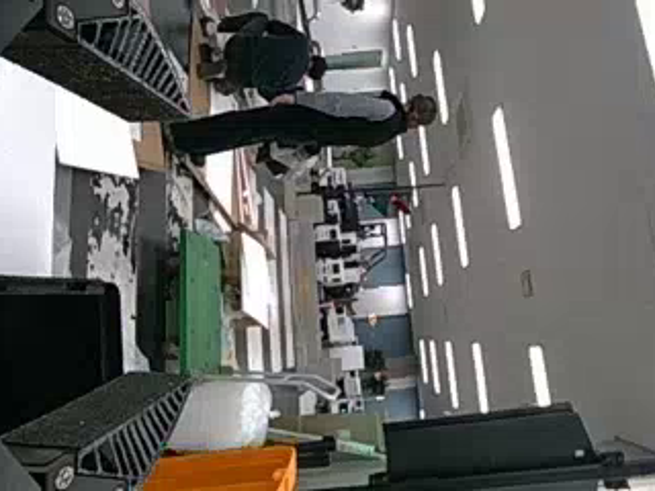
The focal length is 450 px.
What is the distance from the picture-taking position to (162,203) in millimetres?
2674

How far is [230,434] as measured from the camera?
2.179 meters

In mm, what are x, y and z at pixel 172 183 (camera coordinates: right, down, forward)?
(-955, -389, 2826)

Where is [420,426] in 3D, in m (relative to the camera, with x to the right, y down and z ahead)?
(0.343, 0.664, 1.608)

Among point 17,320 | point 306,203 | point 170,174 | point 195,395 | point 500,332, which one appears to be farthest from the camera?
point 306,203

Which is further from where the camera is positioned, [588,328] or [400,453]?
[588,328]

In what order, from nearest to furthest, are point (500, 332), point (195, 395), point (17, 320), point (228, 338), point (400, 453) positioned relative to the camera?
1. point (17, 320)
2. point (400, 453)
3. point (195, 395)
4. point (228, 338)
5. point (500, 332)

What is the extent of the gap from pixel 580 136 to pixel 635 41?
0.756 meters

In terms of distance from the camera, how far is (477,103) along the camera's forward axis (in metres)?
5.280

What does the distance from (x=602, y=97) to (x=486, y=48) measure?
246.8 cm

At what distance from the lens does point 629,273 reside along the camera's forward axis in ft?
8.243

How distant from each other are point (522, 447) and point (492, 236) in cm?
397.2

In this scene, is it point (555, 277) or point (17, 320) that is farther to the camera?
point (555, 277)

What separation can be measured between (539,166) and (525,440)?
110.35 inches

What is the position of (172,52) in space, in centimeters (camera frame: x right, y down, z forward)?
(-99.9, -125.9, 293.8)

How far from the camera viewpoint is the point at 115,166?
2.062 metres

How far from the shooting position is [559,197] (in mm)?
3333

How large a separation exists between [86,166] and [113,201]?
11.88 inches

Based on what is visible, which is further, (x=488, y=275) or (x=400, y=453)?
(x=488, y=275)

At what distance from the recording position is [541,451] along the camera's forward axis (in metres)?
1.502

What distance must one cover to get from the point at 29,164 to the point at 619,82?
293.2 centimetres

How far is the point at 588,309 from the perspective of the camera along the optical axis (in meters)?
3.032

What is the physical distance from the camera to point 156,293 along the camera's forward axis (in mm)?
2498
